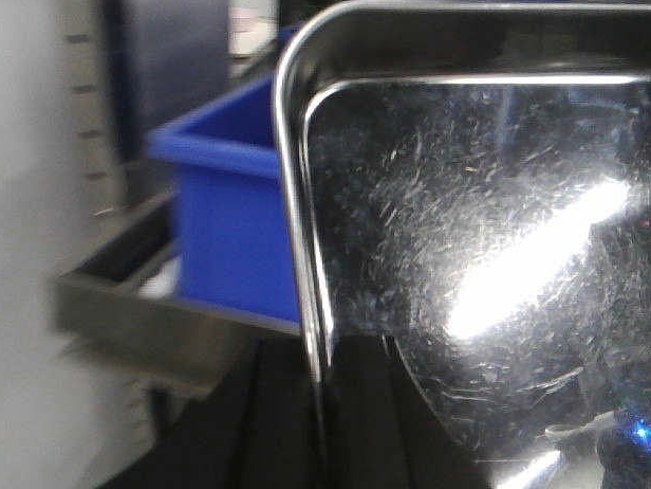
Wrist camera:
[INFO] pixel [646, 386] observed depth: 15.9 cm
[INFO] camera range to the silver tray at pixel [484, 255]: 15.6 cm
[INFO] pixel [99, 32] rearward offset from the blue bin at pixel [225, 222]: 12.6 cm
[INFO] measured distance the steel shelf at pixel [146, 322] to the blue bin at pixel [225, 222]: 13.5 cm
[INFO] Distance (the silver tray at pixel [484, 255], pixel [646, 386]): 6.1 cm
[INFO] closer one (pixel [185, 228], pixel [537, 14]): pixel [537, 14]
